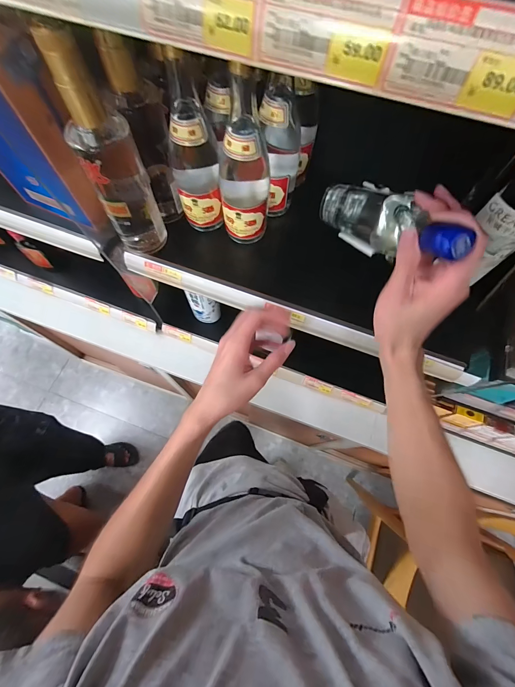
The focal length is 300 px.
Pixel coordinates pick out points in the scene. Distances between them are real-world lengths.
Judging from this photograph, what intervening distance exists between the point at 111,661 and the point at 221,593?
0.294 feet

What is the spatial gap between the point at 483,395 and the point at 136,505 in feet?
1.752

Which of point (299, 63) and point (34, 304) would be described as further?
point (34, 304)

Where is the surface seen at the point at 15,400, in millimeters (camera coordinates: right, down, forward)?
(-1106, 259, 1386)

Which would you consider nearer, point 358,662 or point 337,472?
point 358,662

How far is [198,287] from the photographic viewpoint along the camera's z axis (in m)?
0.488

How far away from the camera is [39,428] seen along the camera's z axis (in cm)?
87.9

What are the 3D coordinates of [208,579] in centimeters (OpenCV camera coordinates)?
(-4.5, 21.7, 27.8)

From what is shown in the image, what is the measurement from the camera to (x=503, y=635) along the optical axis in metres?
0.240

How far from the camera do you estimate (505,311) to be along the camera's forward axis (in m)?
0.454

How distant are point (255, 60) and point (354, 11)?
0.056m

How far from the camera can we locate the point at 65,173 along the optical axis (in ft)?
1.354

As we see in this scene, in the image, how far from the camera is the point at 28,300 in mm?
800

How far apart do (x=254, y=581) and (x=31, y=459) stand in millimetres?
858

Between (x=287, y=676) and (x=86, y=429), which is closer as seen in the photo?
(x=287, y=676)

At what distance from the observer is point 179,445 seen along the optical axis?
347 mm

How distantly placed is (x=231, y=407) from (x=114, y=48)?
40.5 cm

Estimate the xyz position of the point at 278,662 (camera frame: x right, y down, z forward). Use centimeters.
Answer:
(1.4, 21.7, 20.6)

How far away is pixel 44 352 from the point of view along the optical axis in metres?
1.485

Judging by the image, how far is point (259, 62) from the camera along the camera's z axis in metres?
0.176

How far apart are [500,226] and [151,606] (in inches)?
19.96

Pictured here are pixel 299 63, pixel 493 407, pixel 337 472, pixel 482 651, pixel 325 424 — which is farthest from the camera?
pixel 337 472

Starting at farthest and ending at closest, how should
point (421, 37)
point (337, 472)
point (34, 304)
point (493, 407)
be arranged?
1. point (337, 472)
2. point (34, 304)
3. point (493, 407)
4. point (421, 37)
